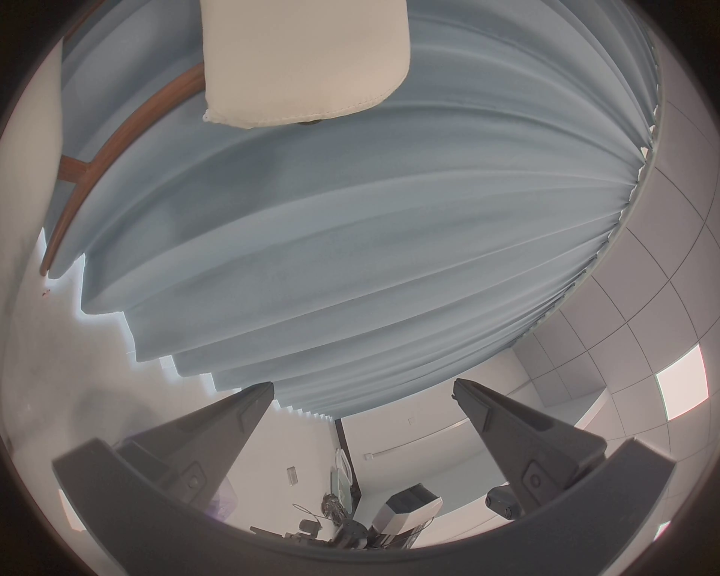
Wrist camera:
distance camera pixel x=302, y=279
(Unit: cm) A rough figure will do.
37 centimetres.
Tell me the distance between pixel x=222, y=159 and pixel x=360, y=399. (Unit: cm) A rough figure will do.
172 centimetres.
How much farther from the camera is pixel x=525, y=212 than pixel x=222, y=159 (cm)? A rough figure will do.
19 centimetres.
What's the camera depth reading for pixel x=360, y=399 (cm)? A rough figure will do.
150 centimetres.
